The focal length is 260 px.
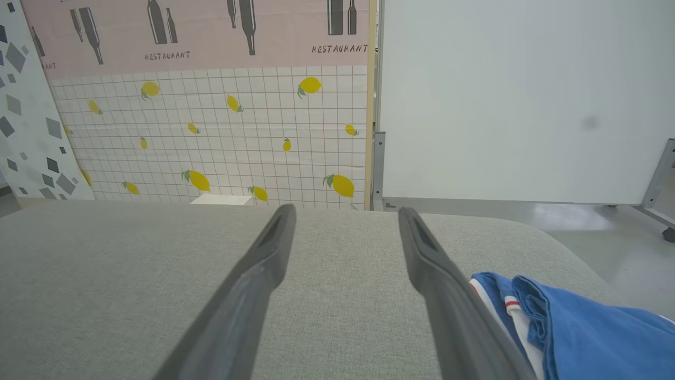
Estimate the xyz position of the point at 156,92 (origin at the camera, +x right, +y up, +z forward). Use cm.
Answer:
(-66.1, 35.4, 93.6)

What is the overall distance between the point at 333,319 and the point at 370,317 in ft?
0.121

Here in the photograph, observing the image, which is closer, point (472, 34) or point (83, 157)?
point (472, 34)

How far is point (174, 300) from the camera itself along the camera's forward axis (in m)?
0.279

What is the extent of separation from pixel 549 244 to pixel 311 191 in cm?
76.3

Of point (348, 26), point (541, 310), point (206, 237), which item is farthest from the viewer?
point (348, 26)

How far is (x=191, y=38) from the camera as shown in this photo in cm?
84.5

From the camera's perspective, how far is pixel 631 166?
3.258 ft

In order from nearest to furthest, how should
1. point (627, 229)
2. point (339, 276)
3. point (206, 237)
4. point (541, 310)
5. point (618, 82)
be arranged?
point (541, 310), point (339, 276), point (206, 237), point (618, 82), point (627, 229)

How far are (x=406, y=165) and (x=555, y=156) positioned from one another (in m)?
0.578

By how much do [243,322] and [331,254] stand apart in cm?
28.9

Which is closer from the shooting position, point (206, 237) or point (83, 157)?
point (206, 237)

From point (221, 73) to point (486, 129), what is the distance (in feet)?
3.261

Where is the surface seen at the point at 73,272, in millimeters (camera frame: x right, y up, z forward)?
(-340, -106, 320)

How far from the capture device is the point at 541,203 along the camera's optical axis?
110.9 cm

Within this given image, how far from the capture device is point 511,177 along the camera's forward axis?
107.5 centimetres

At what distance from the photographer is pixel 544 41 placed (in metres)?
0.869

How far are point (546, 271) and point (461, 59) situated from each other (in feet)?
2.769

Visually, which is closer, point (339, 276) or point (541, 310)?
point (541, 310)

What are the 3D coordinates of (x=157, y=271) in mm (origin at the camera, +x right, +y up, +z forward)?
(-224, -101, 320)

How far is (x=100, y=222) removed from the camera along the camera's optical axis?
1.453 feet

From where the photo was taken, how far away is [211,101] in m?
0.925

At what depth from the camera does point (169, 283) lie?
0.301m
